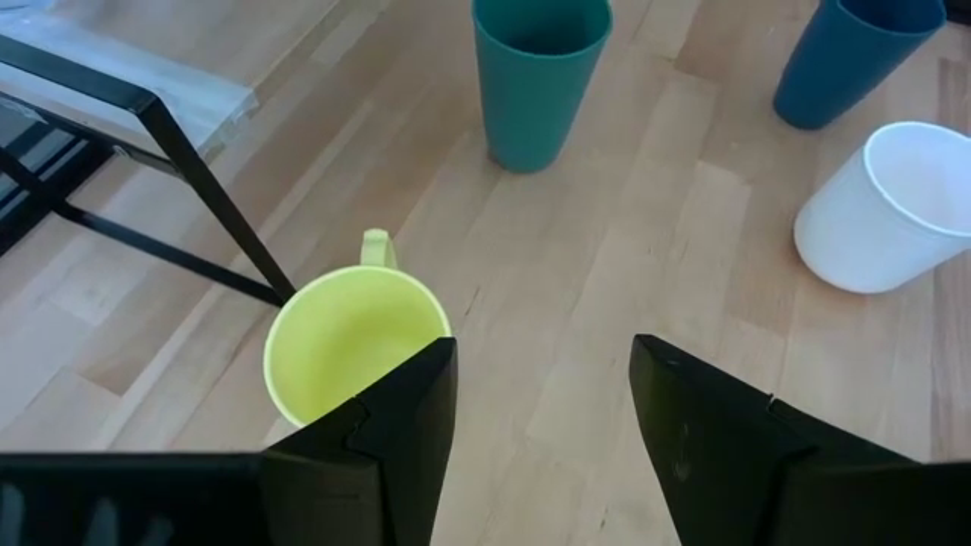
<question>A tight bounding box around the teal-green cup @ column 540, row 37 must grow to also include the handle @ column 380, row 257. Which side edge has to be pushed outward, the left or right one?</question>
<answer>Left.</answer>
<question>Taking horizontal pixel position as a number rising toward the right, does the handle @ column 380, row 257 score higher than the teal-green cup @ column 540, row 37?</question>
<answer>No.</answer>
